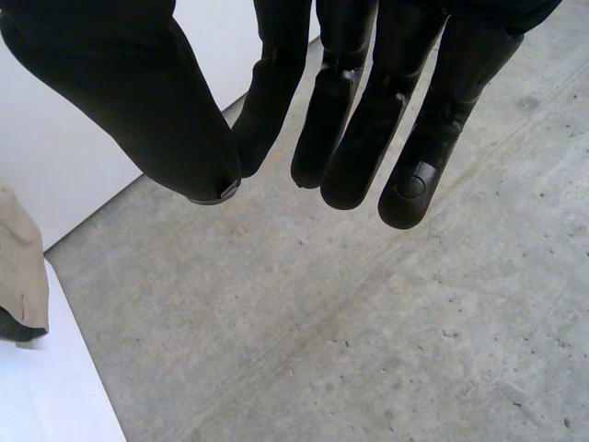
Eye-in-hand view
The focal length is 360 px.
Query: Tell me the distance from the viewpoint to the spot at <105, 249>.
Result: 87.6 cm
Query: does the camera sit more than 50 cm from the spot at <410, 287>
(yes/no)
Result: yes
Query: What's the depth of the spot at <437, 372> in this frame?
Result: 59.7 cm
